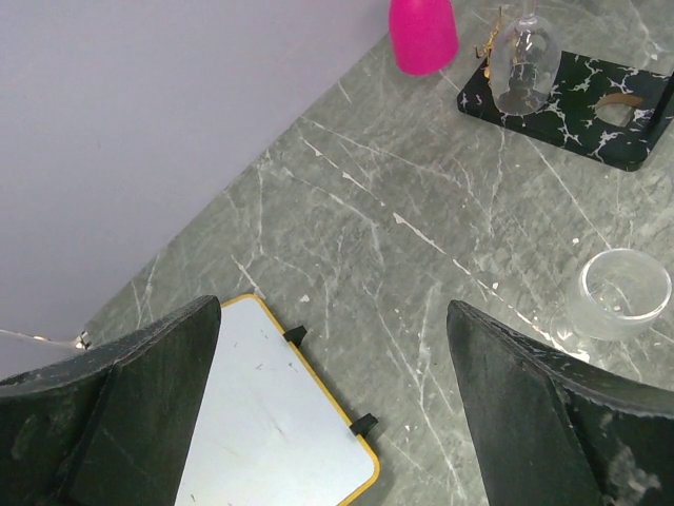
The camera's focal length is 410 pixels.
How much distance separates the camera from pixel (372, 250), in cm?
Its depth is about 59.3 cm.
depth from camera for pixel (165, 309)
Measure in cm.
Roughly 67.1 cm from the viewpoint.
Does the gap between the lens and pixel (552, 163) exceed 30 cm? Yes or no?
Yes
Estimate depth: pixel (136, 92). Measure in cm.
Roughly 53.5 cm from the viewpoint.
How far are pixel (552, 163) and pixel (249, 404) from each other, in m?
approx 0.501 m
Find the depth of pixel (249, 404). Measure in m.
About 0.487 m.
